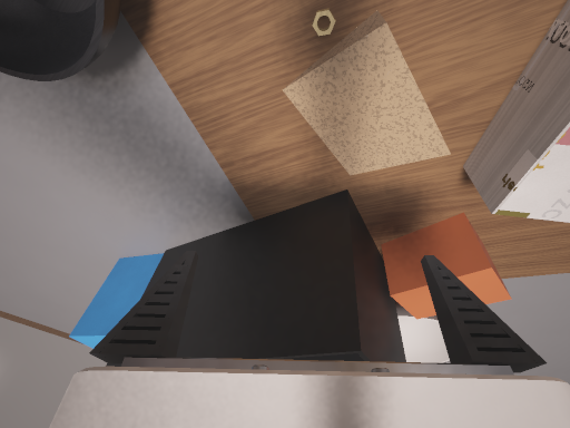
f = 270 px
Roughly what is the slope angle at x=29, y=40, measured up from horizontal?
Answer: approx. 62 deg
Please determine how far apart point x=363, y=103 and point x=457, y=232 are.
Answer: approx. 5 in
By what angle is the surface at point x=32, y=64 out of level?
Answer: approx. 82 deg
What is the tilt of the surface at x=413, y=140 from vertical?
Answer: approx. 65 deg
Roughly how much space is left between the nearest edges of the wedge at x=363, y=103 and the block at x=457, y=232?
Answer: approx. 3 in
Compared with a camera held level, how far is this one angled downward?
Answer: approx. 45 deg
